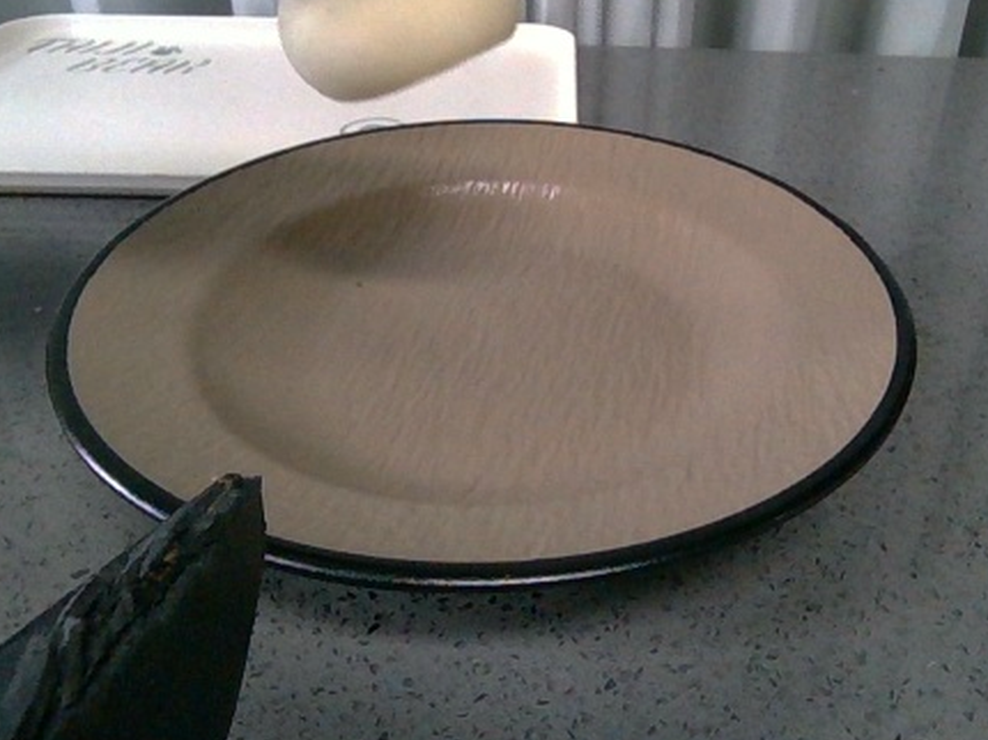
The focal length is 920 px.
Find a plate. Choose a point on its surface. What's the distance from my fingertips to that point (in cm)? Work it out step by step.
Where the fingertips would meet: at (612, 504), depth: about 10.0 cm
Plate: at (497, 359), depth: about 26.7 cm
Forward = object depth - fingertip depth = 26.7 - 10.0 = 16.7 cm
Right of the fingertips: about -2.0 cm
Down from the fingertips: about -0.5 cm
Total distance = sqrt(forward^2 + right^2 + down^2) = sqrt(16.7^2 + (-2.0)^2 + (-0.5)^2) = 16.8 cm
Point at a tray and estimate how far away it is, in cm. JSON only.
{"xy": [83, 116], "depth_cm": 49.5}
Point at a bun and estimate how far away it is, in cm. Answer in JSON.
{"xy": [405, 5], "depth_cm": 22.7}
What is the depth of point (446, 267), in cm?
30.5
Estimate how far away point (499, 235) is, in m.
0.320
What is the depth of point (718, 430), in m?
0.218
